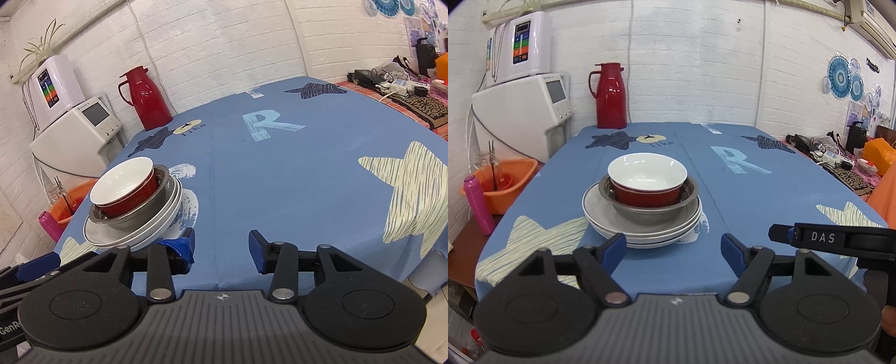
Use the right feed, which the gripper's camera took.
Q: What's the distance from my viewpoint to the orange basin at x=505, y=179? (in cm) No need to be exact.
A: Around 65 centimeters.
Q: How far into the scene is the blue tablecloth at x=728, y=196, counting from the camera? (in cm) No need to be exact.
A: Around 42 centimeters.
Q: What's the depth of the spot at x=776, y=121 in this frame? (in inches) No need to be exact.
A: Around 43 inches.
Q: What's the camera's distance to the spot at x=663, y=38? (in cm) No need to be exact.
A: Around 79 centimeters.
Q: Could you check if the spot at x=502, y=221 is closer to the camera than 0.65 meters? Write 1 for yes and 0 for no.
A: 1
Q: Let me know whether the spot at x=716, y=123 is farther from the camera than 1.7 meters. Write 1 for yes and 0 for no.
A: 0
